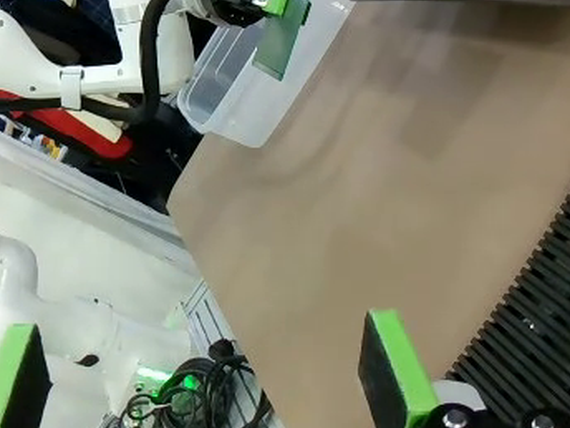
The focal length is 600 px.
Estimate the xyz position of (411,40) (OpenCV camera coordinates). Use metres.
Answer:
(0.158, -0.205, 0.693)

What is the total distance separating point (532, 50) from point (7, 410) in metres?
0.552

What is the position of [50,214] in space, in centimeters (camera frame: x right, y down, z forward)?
(-79.6, 1.1, 193.1)

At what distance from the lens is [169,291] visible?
86.26 inches

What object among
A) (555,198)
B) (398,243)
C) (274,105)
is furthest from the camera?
(274,105)

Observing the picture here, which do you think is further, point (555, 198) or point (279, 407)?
point (279, 407)

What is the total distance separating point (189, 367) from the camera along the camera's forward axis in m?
0.983

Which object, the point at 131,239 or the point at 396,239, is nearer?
the point at 396,239

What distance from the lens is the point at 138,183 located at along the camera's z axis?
2.535 meters

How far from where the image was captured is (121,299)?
2.140 m

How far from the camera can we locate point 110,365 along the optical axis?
0.980m

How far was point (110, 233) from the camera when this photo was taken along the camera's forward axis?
2.040 m

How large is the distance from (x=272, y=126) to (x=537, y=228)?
49.1 centimetres

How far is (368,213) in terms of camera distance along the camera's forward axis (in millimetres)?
632

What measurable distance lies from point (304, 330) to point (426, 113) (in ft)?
0.867

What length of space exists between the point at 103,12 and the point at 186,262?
3.149 feet

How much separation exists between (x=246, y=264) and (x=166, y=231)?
1567 millimetres

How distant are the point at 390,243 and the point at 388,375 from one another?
47.6 cm

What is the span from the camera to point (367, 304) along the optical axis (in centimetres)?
57.5

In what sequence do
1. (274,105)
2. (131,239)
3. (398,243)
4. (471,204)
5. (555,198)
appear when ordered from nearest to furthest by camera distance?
(555,198)
(471,204)
(398,243)
(274,105)
(131,239)

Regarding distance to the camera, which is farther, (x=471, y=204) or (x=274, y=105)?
(x=274, y=105)

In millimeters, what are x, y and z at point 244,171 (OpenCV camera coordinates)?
(-61, -63, 897)

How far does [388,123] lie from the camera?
2.194 ft
